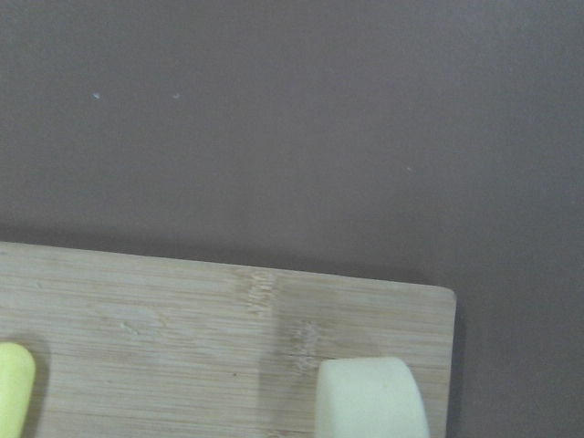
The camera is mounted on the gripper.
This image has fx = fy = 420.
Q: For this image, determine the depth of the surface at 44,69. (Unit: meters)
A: The surface at 44,69 sits 0.196 meters from the camera.
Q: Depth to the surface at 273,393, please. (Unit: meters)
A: The camera depth at the surface at 273,393 is 0.173 meters.
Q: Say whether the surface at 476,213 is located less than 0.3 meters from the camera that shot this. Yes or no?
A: yes
